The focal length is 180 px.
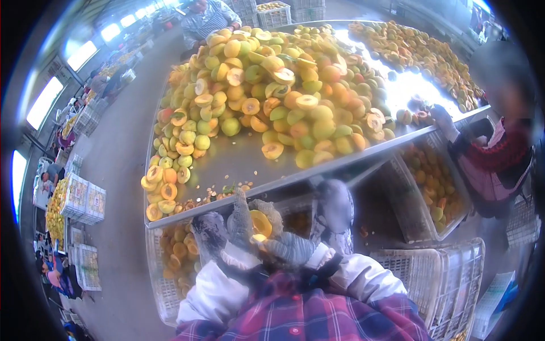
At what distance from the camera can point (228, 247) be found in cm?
30.4

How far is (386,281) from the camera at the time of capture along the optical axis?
25.1 centimetres

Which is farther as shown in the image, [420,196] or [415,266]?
[415,266]

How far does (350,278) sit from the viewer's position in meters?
0.28

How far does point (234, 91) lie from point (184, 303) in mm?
587

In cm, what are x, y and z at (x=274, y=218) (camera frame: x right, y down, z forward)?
(-1.2, 7.8, 31.7)

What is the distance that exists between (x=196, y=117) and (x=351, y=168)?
0.57m

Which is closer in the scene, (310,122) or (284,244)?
(284,244)

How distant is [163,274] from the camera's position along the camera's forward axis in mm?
601

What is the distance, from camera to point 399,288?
22.8cm

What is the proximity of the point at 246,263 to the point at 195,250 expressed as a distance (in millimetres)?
474

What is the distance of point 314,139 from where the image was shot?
1.599 feet

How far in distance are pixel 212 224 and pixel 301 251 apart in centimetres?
34.0

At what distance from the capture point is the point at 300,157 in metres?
0.52

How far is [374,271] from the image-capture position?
0.28 m

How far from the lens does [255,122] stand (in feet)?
1.73

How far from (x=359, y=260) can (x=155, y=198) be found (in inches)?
24.56

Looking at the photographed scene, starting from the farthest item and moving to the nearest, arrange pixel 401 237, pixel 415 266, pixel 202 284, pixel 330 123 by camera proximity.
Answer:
pixel 401 237, pixel 415 266, pixel 330 123, pixel 202 284

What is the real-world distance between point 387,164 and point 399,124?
0.25 metres

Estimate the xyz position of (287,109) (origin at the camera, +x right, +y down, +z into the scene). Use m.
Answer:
(0.020, -0.203, 0.506)

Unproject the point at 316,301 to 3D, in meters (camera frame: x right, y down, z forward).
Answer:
(0.064, 0.222, 0.248)

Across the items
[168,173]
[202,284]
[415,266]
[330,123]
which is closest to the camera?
[202,284]

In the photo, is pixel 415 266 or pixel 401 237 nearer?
pixel 415 266
